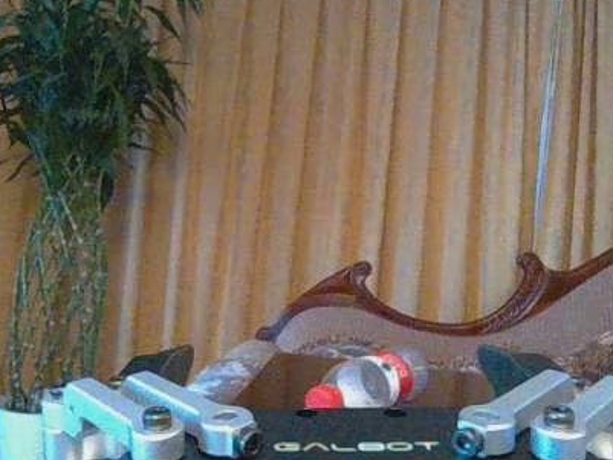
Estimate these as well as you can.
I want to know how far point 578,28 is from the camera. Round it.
2.5 m or so.
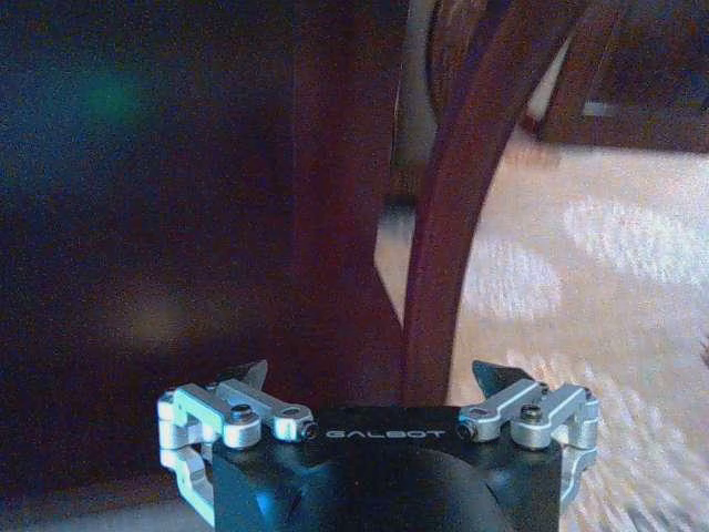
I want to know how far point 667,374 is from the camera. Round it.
0.9 m or so.
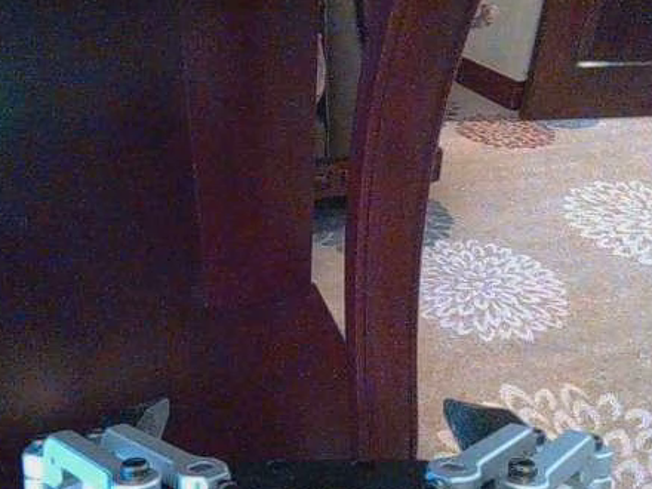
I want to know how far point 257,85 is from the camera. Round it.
0.8 m or so.
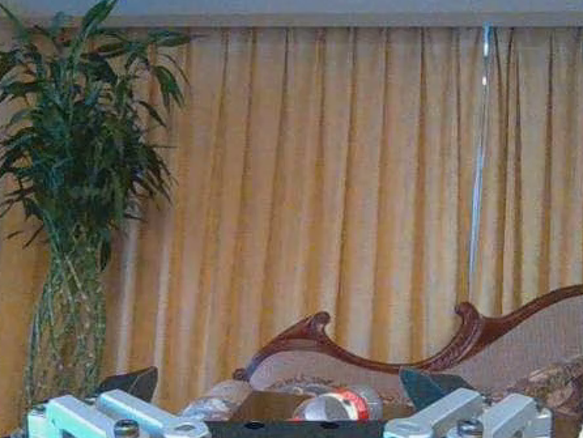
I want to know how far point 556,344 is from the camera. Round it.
1.9 m or so.
